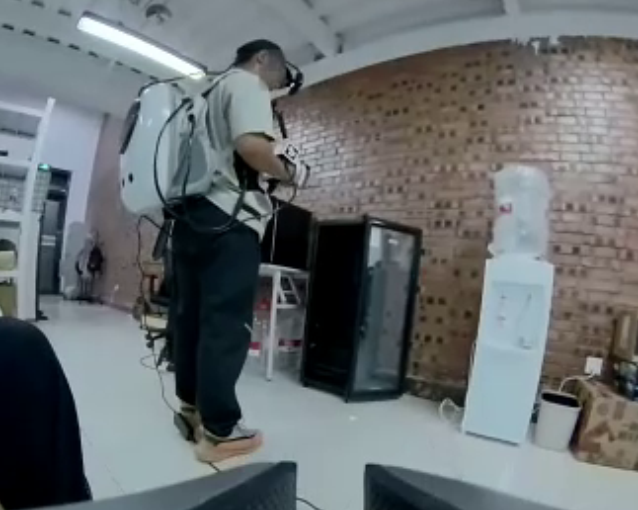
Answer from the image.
Along the camera's viewing axis, pixel <532, 493> is 66.8 centimetres out.
Along the camera's viewing axis, pixel <212, 344> is 94.7 centimetres out.
Along the camera's viewing axis, pixel <526, 246> is 123.3 centimetres out.
Along the camera's viewing axis, pixel <552, 404> is 101.2 centimetres out.
Along the camera's viewing axis, pixel <445, 445> is 105.3 centimetres out.
Along the camera's viewing axis, pixel <512, 329> is 114.7 centimetres out.
The z-distance from the camera to pixel <478, 165> is 177.2 centimetres.
